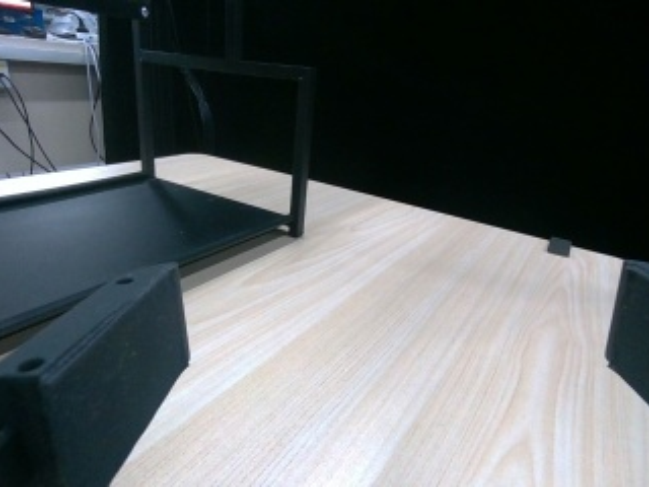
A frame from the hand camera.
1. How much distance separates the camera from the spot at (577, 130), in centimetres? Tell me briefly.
Looks like 89.6 centimeters.
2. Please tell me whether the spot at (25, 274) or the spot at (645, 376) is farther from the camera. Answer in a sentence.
The spot at (25, 274) is the farther one.
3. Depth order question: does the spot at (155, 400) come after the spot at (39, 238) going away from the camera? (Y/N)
N
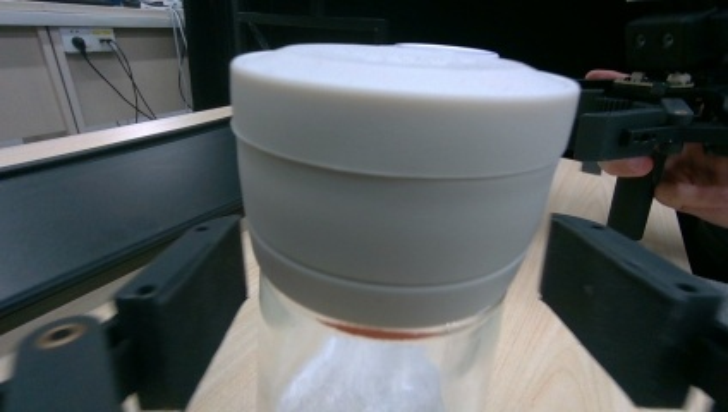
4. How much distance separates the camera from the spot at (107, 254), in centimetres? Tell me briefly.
Looks like 23.3 centimeters.
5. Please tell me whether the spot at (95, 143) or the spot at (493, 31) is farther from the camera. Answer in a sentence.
The spot at (493, 31) is the farther one.
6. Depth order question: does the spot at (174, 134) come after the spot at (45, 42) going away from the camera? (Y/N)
N
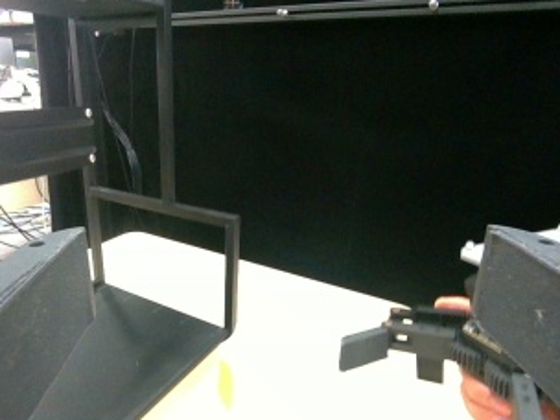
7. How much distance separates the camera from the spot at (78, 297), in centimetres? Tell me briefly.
Looks like 8.5 centimeters.
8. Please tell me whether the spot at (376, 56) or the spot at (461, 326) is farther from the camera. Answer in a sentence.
The spot at (376, 56) is the farther one.
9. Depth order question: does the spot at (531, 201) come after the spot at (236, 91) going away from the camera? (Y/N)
N
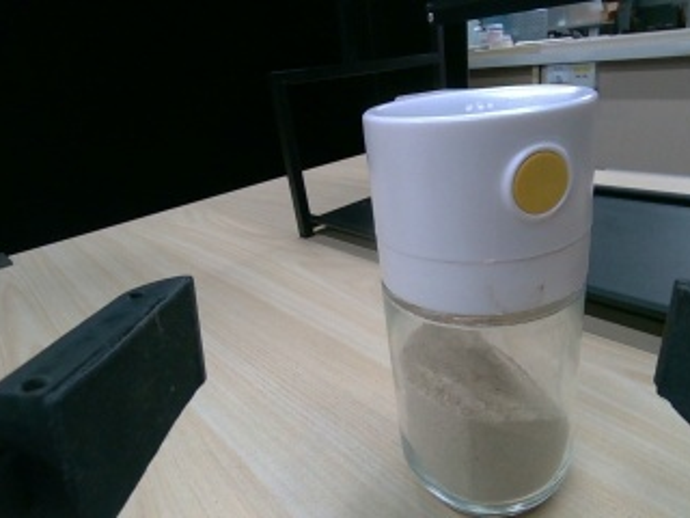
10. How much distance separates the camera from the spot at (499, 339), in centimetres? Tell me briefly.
Looks like 12.0 centimeters.
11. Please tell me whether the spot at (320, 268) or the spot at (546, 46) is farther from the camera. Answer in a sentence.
The spot at (546, 46) is the farther one.
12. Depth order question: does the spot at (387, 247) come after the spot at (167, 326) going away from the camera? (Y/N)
Y
